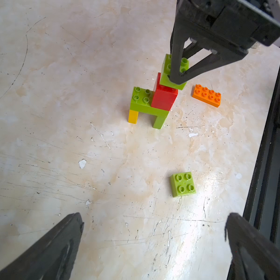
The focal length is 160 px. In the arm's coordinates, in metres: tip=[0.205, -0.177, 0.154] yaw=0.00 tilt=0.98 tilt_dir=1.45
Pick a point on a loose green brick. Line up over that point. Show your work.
Loose green brick: at (183, 184)
Where the gripper would land: (132, 224)
Error right in the picture ≈ 0.074 m
Error up in the picture ≈ 0.051 m
Picture right, in the arm's axes = (cos(yaw), sin(yaw)) = (cos(0.00), sin(0.00)) = (1.000, 0.000)
Picture up, in the arm's axes = (-sin(yaw), cos(yaw)) = (0.000, 1.000)
Move = error right × picture right + error up × picture up = 0.074 × (1.000, 0.000) + 0.051 × (0.000, 1.000) = (0.074, 0.051) m
New position = tip + move = (0.205, -0.177) + (0.074, 0.051) = (0.279, -0.126) m
Distance to move = √(0.074² + 0.051²) = 0.090 m
Already lined up (within 0.02 m)? 0.090 ≥ 0.02, so no
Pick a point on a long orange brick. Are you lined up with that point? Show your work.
Long orange brick: at (206, 95)
Where the gripper would land: (132, 224)
Error right in the picture ≈ 0.149 m
Error up in the picture ≈ 0.235 m
Picture right, in the arm's axes = (cos(yaw), sin(yaw)) = (cos(0.00), sin(0.00)) = (1.000, 0.000)
Picture up, in the arm's axes = (-sin(yaw), cos(yaw)) = (0.000, 1.000)
Move = error right × picture right + error up × picture up = 0.149 × (1.000, 0.000) + 0.235 × (0.000, 1.000) = (0.149, 0.235) m
New position = tip + move = (0.205, -0.177) + (0.149, 0.235) = (0.354, 0.058) m
Distance to move = √(0.149² + 0.235²) = 0.278 m
Lined up (within 0.02 m)? 0.278 ≥ 0.02, so no
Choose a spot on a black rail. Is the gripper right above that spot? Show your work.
Black rail: at (264, 170)
Where the gripper would land: (132, 224)
Error right in the picture ≈ 0.256 m
Error up in the picture ≈ 0.089 m
Picture right, in the arm's axes = (cos(yaw), sin(yaw)) = (cos(0.00), sin(0.00)) = (1.000, 0.000)
Picture up, in the arm's axes = (-sin(yaw), cos(yaw)) = (0.000, 1.000)
Move = error right × picture right + error up × picture up = 0.256 × (1.000, 0.000) + 0.089 × (0.000, 1.000) = (0.256, 0.089) m
New position = tip + move = (0.205, -0.177) + (0.256, 0.089) = (0.461, -0.088) m
Distance to move = √(0.256² + 0.089²) = 0.271 m
Lined up (within 0.02 m)? 0.271 ≥ 0.02, so no
